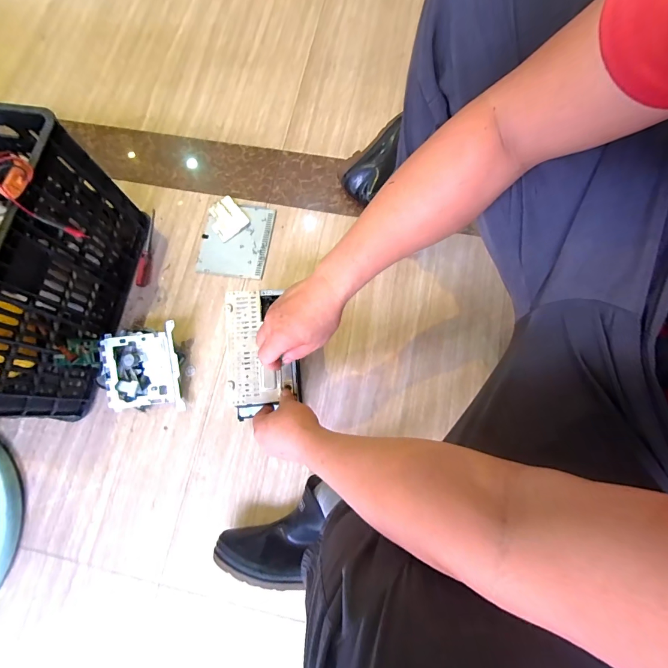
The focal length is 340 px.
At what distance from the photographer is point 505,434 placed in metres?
0.330

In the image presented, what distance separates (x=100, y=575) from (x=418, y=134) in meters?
0.947

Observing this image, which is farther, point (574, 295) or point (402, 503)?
point (574, 295)

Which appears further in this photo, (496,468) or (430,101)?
(430,101)

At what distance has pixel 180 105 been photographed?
0.885 metres

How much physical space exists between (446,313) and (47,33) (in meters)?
1.374

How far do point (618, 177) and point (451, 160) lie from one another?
6.17 inches

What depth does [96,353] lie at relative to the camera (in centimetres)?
66.7

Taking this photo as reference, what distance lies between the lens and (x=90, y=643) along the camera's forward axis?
636 millimetres

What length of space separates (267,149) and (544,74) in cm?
72.2

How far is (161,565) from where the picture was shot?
0.659m

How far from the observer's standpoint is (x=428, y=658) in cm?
19.8

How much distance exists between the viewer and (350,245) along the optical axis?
365mm

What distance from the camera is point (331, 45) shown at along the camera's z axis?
0.939m

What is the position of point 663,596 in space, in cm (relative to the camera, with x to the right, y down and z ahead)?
(13.3, 10.6, 13.7)

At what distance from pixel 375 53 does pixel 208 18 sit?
50.2cm

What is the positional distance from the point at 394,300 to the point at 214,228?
44.6 cm

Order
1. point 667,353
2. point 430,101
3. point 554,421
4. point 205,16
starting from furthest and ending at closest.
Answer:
point 205,16 > point 430,101 > point 554,421 > point 667,353

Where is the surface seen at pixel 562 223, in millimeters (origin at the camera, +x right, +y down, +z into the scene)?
(242, -117, 359)

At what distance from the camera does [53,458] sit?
2.282ft

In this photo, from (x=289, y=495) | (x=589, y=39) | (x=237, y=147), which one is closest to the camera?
(x=589, y=39)

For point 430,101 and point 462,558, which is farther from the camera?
point 430,101

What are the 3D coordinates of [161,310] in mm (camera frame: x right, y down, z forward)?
(-380, -52, 749)
